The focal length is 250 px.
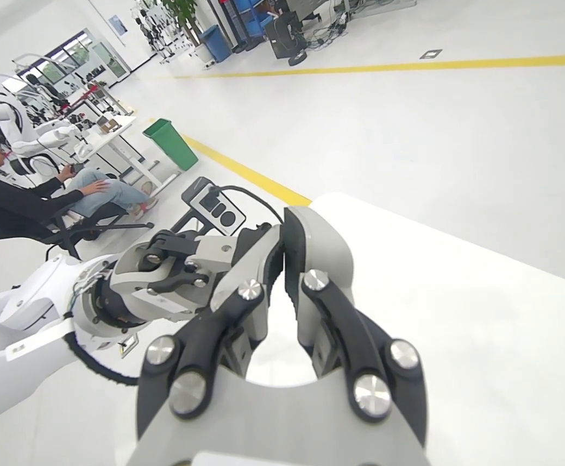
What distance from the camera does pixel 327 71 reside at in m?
2.48

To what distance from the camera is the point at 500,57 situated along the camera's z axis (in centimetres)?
151.5

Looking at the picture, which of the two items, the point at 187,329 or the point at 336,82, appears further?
the point at 336,82

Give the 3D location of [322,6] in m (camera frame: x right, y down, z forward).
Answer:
(0.645, -3.631, 3.713)

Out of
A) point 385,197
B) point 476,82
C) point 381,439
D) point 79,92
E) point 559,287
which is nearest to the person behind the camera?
point 381,439

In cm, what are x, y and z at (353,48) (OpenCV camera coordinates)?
(77.0, -202.1, 254.4)

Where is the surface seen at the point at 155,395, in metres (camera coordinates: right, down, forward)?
(-0.032, 0.040, 0.062)

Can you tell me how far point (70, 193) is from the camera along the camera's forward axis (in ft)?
5.49

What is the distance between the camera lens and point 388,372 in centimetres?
6.7

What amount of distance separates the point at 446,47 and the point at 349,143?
1.18m

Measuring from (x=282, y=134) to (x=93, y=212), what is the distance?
1617mm

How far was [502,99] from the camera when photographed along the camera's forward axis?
52.11 inches

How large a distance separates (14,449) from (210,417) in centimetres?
220.3

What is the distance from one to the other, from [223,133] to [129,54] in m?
4.59

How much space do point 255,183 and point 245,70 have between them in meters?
2.87

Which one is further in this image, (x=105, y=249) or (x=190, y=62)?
(x=190, y=62)

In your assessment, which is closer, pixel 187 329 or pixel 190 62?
pixel 187 329

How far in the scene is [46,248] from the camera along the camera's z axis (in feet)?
8.50

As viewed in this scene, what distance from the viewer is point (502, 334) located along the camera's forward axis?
0.935ft

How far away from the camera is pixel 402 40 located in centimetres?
218.8

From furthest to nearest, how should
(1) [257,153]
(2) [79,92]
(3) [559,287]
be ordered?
(2) [79,92] → (1) [257,153] → (3) [559,287]

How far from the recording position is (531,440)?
0.24 meters
